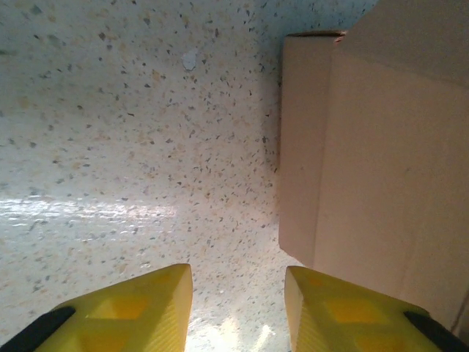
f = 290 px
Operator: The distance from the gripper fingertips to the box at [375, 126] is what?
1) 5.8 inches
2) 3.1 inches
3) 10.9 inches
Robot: 2)
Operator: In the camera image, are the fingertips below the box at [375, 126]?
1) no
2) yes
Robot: 2)
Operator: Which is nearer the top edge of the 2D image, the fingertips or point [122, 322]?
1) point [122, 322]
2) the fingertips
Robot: 2)
